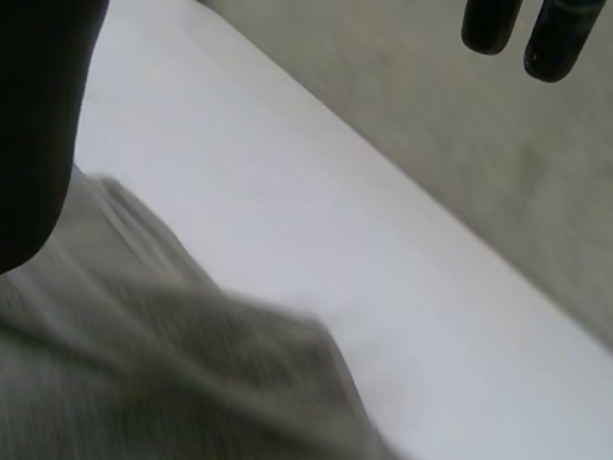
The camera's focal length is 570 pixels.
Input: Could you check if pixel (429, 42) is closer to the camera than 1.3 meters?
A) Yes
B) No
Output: A
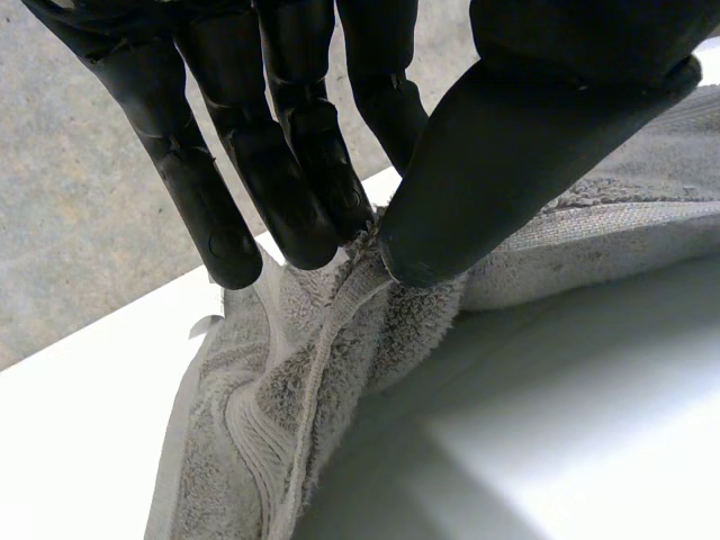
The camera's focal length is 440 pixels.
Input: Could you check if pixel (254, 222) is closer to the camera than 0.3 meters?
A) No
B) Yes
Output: A
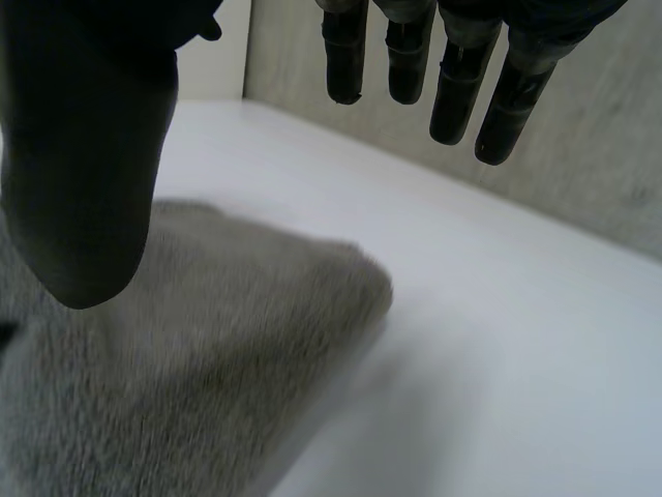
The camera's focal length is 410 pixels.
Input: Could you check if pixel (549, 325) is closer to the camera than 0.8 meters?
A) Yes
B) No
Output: A
